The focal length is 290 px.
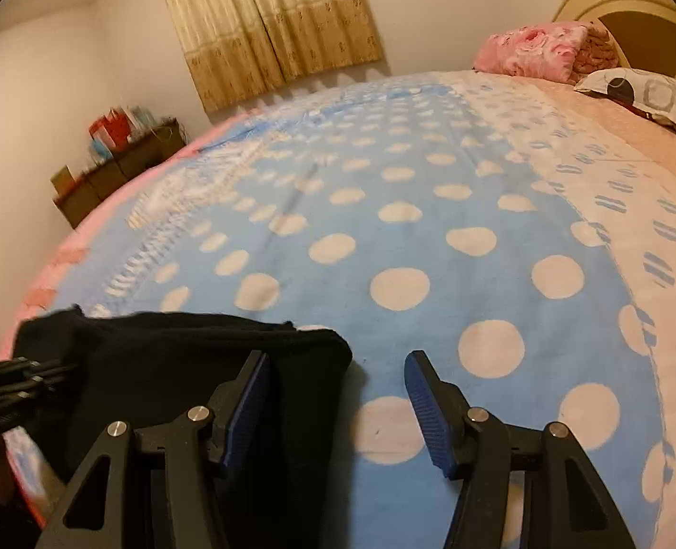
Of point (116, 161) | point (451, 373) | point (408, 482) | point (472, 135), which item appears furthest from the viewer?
point (116, 161)

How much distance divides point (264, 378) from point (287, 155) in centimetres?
37.9

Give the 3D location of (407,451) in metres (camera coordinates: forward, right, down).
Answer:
(0.099, 0.028, 0.071)

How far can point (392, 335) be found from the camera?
5.31 inches

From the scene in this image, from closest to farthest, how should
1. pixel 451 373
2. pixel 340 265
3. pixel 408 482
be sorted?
pixel 408 482
pixel 451 373
pixel 340 265

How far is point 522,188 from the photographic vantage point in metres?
0.20

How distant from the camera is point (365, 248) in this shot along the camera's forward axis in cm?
18.7

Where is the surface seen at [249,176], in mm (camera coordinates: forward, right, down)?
(392, -127, -142)

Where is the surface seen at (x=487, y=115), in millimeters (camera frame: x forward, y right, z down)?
(363, 233, -250)

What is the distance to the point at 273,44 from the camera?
1625mm

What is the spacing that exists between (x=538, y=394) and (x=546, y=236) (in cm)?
10.5

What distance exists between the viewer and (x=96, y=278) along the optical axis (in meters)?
0.32

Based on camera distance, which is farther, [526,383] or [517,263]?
[517,263]

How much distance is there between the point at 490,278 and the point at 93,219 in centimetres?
82.4

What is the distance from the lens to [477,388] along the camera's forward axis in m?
0.11

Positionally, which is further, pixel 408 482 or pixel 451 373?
pixel 451 373

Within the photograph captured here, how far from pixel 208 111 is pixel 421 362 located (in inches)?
104.28

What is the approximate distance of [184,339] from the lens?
137 mm

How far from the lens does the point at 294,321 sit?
0.514 feet

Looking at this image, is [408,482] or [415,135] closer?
[408,482]

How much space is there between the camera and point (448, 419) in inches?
2.75

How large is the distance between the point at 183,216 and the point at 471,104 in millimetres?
515

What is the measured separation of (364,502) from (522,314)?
0.11 metres
